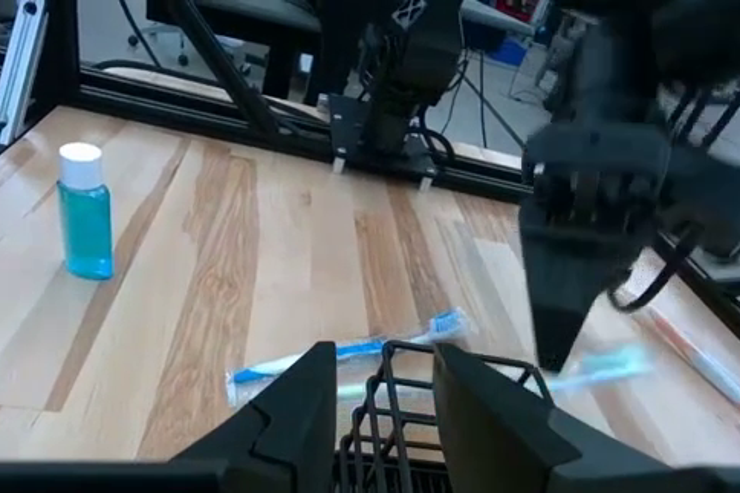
width of the blue-liquid bottle ... 3.0 cm
the blue-liquid bottle end-to-end length ... 9.2 cm
depth of the toothbrush at x=448, y=323 ... 37.6 cm
the blue-liquid bottle at x=84, y=193 to the toothbrush at x=448, y=323 straight line ... 26.3 cm
